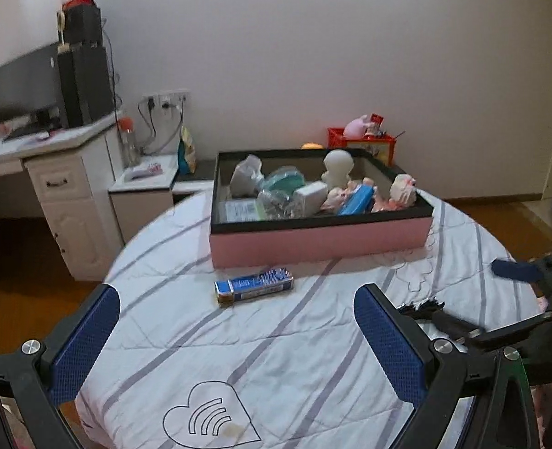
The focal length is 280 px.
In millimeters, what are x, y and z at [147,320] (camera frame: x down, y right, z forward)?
(92, -117, 235)

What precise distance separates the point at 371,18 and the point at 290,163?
1.28m

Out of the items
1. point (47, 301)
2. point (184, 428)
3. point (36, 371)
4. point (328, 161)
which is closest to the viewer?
point (36, 371)

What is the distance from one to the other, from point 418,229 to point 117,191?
1153 millimetres

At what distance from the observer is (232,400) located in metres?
0.18

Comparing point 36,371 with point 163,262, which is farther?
point 163,262

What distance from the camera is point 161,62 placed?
1142 mm

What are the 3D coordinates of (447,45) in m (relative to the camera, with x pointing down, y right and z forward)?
(-1.058, 1.135, 1.263)

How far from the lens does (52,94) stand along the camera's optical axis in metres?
0.95

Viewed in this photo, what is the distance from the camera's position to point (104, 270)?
3.699 feet

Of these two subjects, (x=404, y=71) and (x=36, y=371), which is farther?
(x=404, y=71)

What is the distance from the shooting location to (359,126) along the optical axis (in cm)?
131.4

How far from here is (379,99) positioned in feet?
4.62

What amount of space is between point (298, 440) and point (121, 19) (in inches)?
63.40

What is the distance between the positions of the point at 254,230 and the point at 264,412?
178mm

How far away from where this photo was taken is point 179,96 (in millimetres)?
1247

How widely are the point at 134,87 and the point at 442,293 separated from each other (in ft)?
4.88

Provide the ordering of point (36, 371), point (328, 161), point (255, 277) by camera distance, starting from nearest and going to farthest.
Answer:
point (36, 371), point (255, 277), point (328, 161)

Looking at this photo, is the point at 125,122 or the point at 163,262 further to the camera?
the point at 125,122

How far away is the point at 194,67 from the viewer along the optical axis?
1188 mm

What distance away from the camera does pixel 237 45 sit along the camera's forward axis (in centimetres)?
116.3

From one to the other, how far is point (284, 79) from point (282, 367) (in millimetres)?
1367

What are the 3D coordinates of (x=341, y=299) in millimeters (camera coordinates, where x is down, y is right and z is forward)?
(75, 66, 272)
